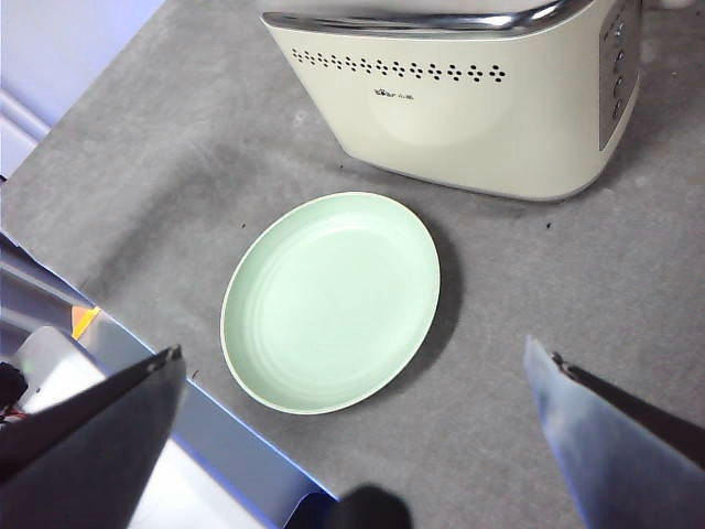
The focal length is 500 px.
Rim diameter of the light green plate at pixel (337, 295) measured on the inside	186 mm
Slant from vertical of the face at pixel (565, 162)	0°
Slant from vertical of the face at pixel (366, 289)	87°
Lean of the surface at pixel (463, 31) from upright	32°
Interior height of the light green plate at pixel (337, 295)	19 mm
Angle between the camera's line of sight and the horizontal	53°
